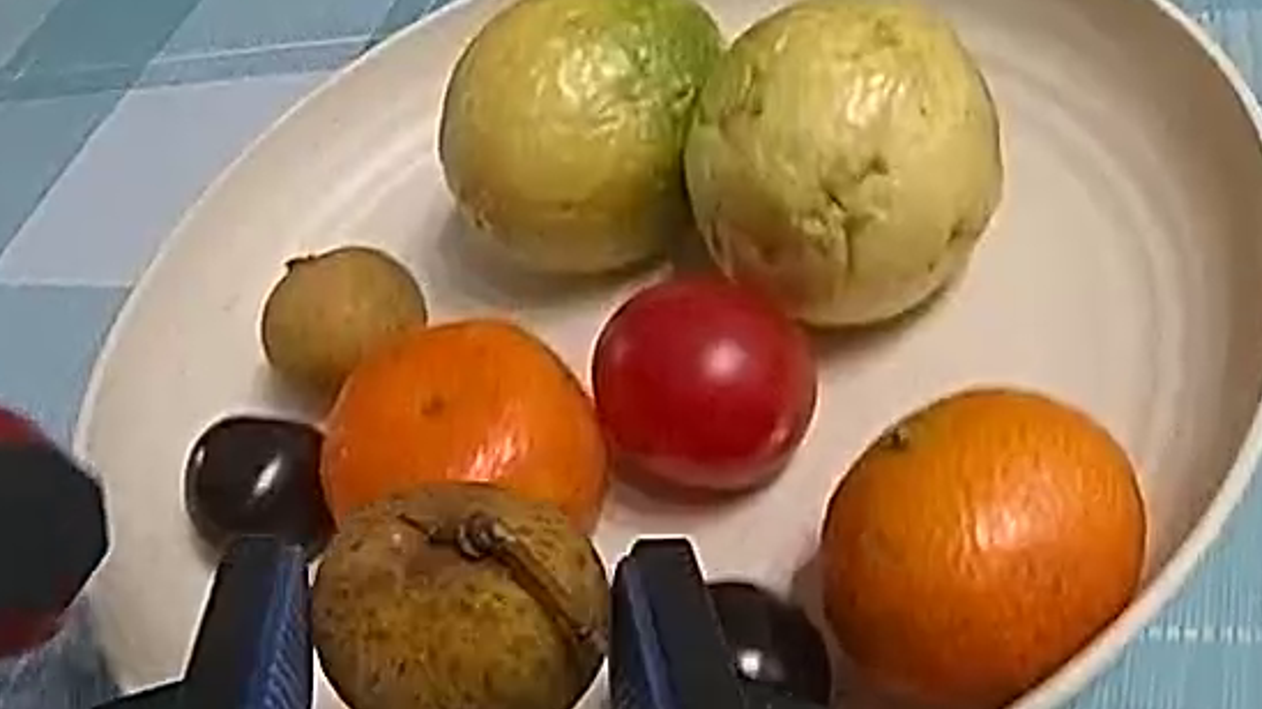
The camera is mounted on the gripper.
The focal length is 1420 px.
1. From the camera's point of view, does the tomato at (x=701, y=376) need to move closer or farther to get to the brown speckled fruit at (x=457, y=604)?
closer
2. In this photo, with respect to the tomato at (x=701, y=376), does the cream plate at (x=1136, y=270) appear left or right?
right
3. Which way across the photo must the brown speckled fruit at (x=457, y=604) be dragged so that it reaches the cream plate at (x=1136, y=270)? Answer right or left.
right
